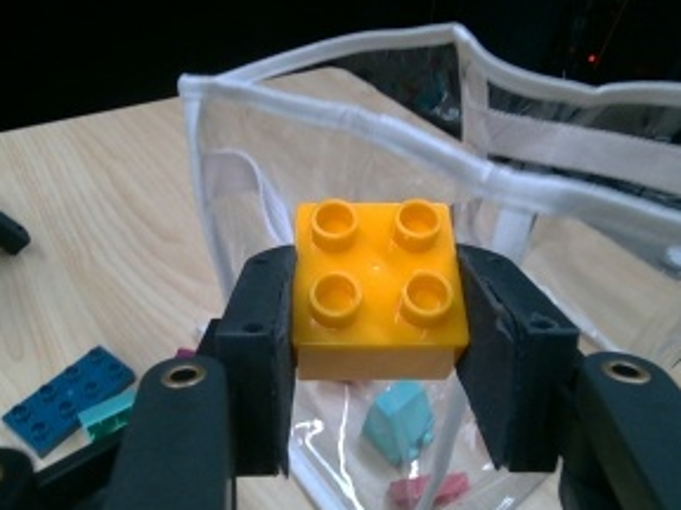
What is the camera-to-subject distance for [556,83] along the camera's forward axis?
25.9 cm

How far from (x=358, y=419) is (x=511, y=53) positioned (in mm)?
1476

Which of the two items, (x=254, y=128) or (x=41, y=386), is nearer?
(x=254, y=128)

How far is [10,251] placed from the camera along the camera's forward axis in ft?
1.196

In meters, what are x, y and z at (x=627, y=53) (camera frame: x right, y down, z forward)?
(0.998, -0.703, 1.782)

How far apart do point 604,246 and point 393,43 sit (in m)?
0.296

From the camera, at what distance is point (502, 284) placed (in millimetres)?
87

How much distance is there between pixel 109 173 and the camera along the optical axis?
17.87 inches

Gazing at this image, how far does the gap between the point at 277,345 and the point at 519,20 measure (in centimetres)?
162.6

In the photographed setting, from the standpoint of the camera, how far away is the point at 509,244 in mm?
150

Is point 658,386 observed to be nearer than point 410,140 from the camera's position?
Yes

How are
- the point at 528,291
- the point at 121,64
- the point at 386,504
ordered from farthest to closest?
the point at 121,64 → the point at 386,504 → the point at 528,291

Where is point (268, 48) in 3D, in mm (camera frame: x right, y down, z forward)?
(-224, -644, 1585)

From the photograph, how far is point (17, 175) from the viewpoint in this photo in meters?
0.434

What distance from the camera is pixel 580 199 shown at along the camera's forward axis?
0.144 m

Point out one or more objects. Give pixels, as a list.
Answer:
- clear bag (493, 180)

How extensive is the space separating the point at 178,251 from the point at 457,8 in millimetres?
1449

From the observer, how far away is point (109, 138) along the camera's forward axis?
1.624 feet
